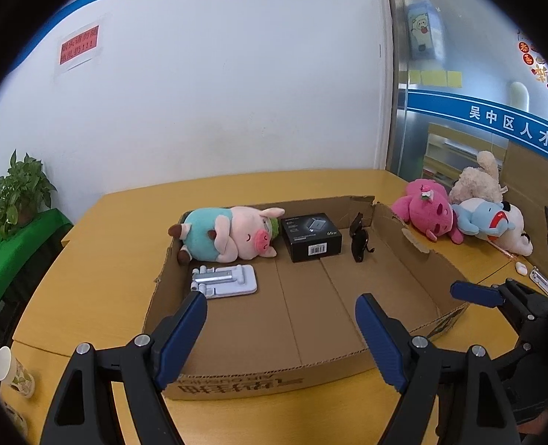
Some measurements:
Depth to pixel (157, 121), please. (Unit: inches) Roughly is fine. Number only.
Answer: 28
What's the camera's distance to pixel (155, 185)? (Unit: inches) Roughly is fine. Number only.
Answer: 33
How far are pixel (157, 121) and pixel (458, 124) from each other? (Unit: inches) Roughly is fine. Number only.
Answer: 45
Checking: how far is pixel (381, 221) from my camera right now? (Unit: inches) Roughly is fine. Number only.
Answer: 19
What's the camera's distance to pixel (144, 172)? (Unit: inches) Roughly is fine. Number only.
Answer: 32
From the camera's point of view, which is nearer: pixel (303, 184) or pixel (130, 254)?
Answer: pixel (130, 254)
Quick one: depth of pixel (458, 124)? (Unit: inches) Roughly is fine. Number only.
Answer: 23
